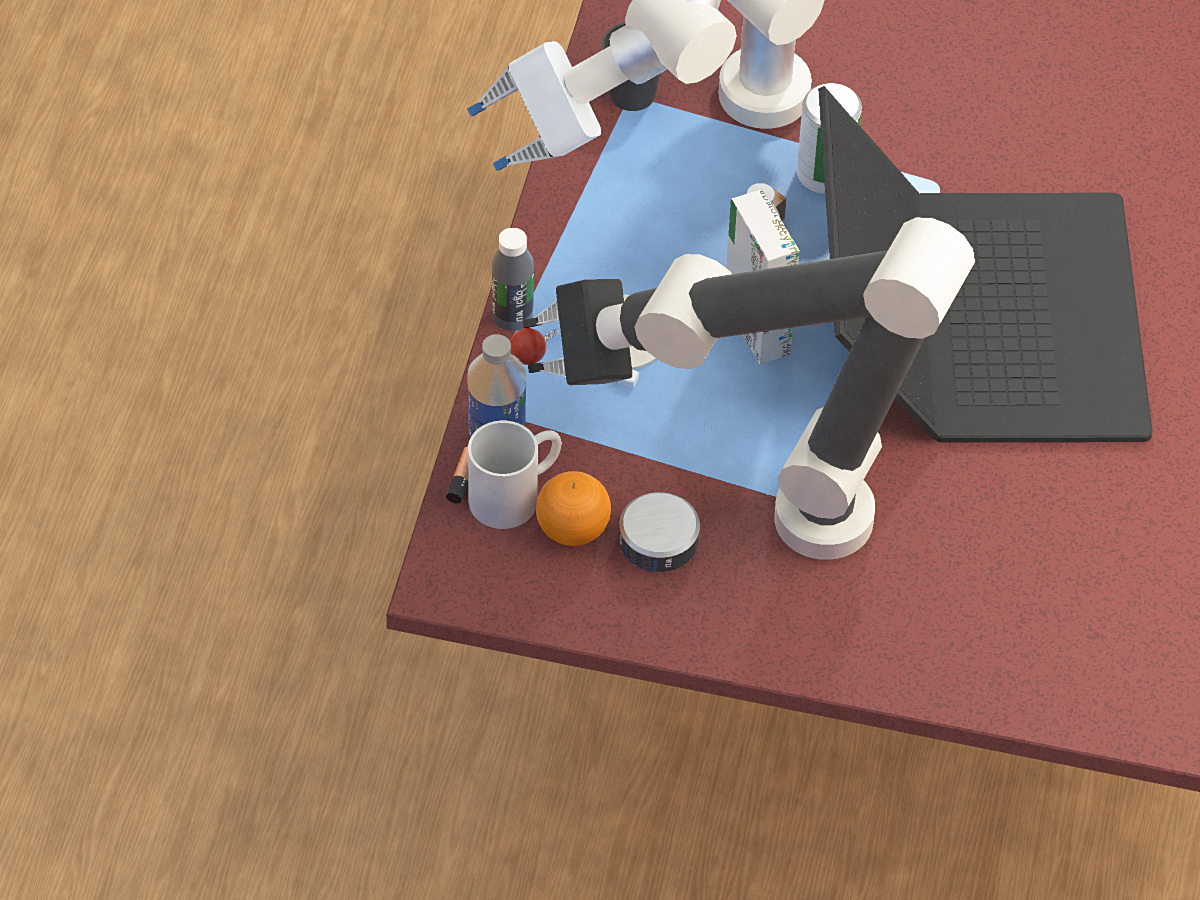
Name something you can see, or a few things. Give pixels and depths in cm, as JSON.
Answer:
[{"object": "laptop", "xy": [1015, 309], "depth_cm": 440.9}, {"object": "battery", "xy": [459, 480], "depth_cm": 424.6}]

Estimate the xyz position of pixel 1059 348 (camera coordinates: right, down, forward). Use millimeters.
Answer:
(505, -112, 4377)

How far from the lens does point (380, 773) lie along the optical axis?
476.5cm

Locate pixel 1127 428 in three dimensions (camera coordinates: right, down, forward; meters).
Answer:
(0.571, -0.023, 4.312)

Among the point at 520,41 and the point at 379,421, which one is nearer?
the point at 379,421

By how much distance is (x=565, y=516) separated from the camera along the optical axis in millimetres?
4166

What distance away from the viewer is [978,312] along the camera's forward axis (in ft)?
14.45

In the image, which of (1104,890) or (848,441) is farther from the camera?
(1104,890)

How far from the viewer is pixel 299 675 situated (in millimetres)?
4848

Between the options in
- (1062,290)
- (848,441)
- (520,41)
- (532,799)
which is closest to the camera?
(848,441)

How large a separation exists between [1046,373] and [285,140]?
140.6 cm

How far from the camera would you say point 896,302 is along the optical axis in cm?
384.3

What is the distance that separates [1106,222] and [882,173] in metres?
0.27

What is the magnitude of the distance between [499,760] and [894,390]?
0.98 m

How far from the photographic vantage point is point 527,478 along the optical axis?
4178 millimetres

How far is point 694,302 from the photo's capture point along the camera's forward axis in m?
4.03

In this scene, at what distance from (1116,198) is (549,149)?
0.69 metres

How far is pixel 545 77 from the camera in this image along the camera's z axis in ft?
13.90
